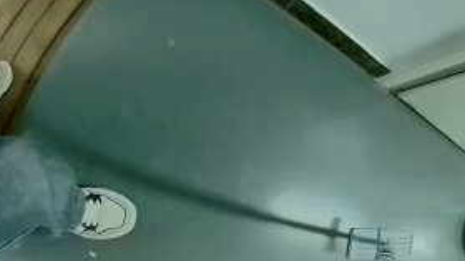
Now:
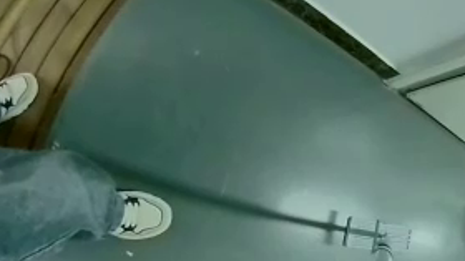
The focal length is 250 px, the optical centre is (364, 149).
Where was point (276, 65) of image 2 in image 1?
[259, 59]
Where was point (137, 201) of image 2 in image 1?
[99, 199]
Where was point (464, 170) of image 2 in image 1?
[458, 175]
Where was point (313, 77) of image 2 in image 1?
[298, 72]
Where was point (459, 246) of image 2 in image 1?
[452, 255]
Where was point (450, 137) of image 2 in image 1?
[445, 140]
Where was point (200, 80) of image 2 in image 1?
[176, 72]
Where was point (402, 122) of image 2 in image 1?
[393, 123]
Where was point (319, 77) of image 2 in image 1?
[305, 73]
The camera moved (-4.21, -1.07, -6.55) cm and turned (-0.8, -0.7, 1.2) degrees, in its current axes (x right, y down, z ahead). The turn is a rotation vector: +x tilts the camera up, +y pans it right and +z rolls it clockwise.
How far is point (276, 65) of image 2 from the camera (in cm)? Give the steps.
Same point in image 1: (259, 59)
Lens distortion: too large to triangulate
Depth ~ 94.9 cm
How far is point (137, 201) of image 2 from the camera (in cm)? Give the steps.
Same point in image 1: (99, 199)
Lens distortion: too large to triangulate
Depth ~ 55.0 cm
